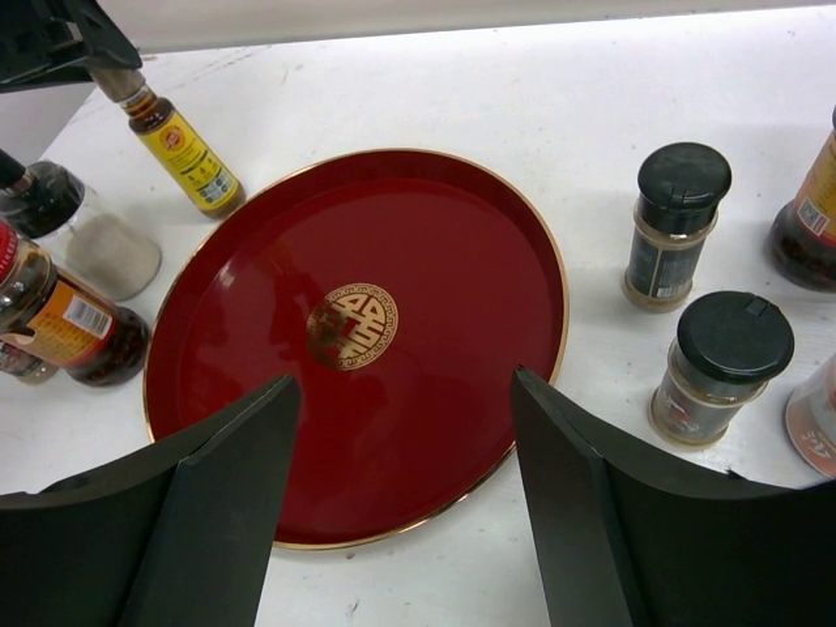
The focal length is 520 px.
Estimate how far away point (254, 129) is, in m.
0.520
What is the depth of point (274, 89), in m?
0.547
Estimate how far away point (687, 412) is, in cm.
24.0
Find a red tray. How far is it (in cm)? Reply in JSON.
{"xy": [393, 280], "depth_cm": 37.8}
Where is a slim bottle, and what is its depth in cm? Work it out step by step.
Pixel: (207, 182)
Endpoints: (151, 150), (184, 121)
Apparent span = sqrt((184 - 151)^2 + (150 - 121)^2) = 44 px
Physical span: about 3.5 cm
Distance from the camera = focal length * physical span / apparent span = 520 * 3.5 / 44 = 41.4 cm
